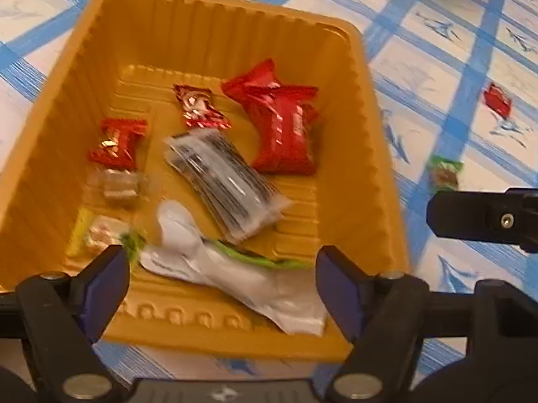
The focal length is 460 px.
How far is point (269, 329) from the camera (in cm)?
24.7
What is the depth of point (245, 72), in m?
0.381
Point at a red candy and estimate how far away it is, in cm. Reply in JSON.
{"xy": [116, 153], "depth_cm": 29.6}
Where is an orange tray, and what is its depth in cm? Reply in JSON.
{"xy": [141, 39], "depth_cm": 36.7}
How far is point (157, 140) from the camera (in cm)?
33.1
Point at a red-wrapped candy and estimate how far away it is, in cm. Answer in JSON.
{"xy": [282, 114], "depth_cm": 31.1}
